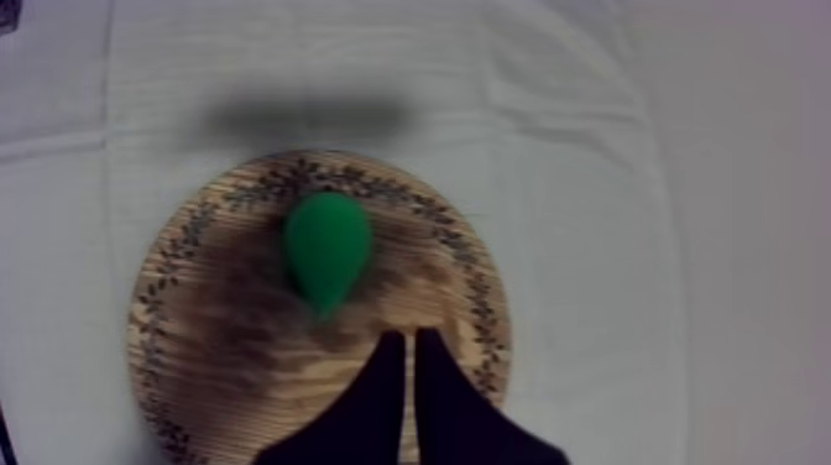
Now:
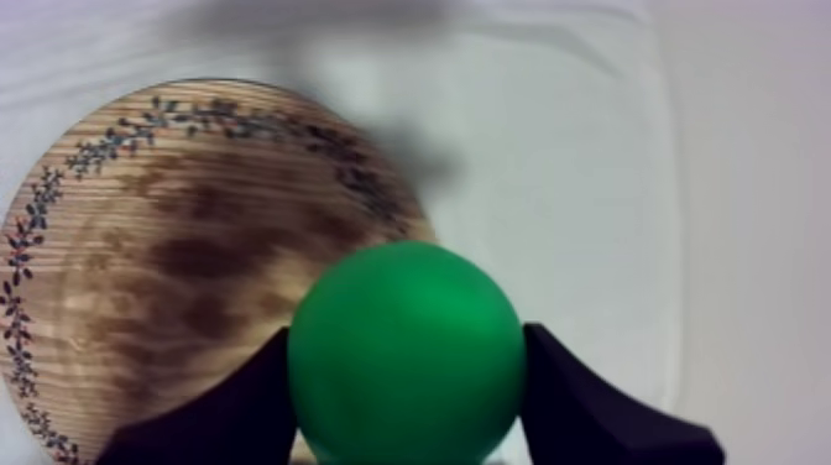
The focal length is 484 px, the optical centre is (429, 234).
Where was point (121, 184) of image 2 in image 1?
[268, 221]
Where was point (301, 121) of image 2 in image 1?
[408, 190]
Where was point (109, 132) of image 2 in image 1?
[262, 179]
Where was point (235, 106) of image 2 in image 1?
[362, 174]
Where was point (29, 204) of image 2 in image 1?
[184, 225]
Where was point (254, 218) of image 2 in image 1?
[370, 259]
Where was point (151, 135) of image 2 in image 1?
[297, 187]
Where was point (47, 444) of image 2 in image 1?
[159, 432]
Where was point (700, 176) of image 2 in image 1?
[695, 246]
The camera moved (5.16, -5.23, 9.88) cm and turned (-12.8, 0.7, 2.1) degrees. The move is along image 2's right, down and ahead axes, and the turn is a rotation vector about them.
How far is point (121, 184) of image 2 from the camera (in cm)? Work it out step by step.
In image 1: (268, 221)
Lens distortion: too large to triangulate
Depth ≈ 23.4 cm
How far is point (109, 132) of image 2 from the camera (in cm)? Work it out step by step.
In image 1: (262, 179)
Lens distortion: too large to triangulate
Depth ≈ 22.4 cm
